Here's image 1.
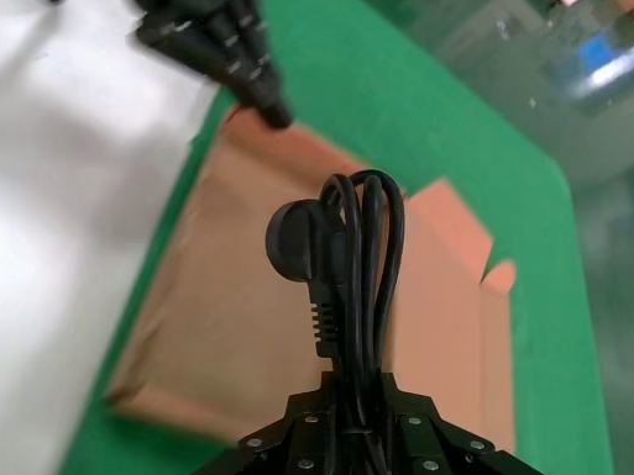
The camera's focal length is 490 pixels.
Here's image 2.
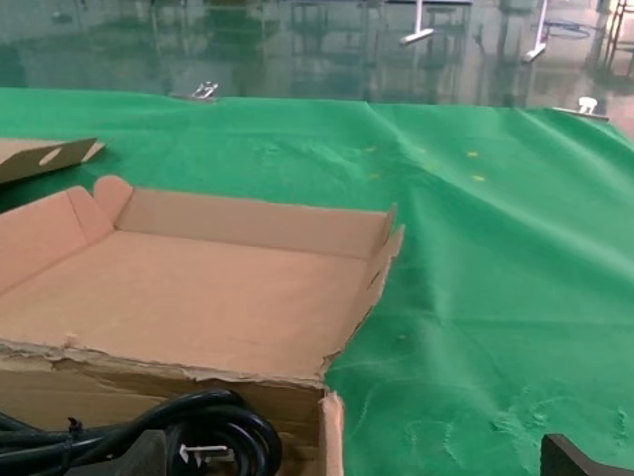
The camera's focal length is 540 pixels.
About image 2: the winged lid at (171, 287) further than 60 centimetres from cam No
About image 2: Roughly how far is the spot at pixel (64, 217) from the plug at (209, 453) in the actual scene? They're about 24.4 centimetres apart.
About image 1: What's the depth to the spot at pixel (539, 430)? Depth: 52.5 centimetres.
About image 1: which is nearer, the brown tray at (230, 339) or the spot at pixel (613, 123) The brown tray at (230, 339) is closer.
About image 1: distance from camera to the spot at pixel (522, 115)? That's 308.1 centimetres.
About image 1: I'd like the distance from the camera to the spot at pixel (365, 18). Depth: 65.0 centimetres.
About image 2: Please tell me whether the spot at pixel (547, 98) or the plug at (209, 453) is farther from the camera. My answer is the spot at pixel (547, 98).
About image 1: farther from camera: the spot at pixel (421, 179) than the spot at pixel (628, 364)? No
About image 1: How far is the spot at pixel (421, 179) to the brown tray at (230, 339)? It comes to 32.3 centimetres.
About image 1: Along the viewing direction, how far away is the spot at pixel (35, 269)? Looks like 32.5 centimetres.
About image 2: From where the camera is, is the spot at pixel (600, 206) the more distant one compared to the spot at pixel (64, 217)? Yes
